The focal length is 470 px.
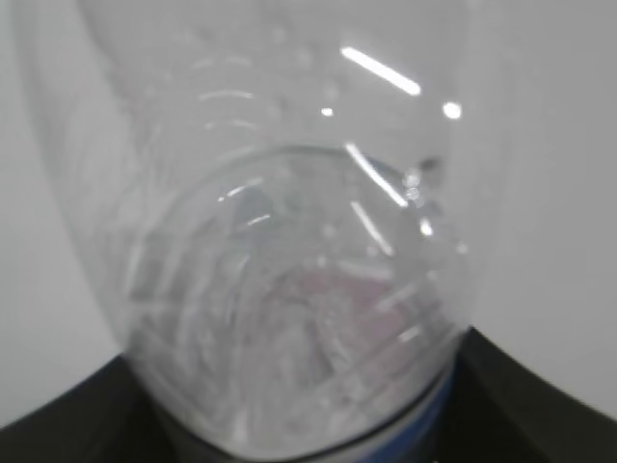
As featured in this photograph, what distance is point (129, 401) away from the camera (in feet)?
0.242

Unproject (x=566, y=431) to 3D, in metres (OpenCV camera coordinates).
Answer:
(0.035, 0.030, 0.065)

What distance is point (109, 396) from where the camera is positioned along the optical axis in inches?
2.96

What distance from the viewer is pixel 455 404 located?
9.0 centimetres

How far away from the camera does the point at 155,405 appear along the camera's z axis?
83 millimetres

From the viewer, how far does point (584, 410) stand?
7.1 cm

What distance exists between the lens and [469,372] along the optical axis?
8.3 cm

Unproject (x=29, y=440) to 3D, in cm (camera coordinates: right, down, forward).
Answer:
(-3.7, 3.0, 6.3)

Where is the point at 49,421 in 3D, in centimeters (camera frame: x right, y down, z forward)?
(-3.8, 3.0, 6.9)

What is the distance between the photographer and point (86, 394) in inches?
2.99

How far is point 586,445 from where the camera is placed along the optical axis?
6.1 centimetres

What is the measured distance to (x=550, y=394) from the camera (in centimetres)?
7.6
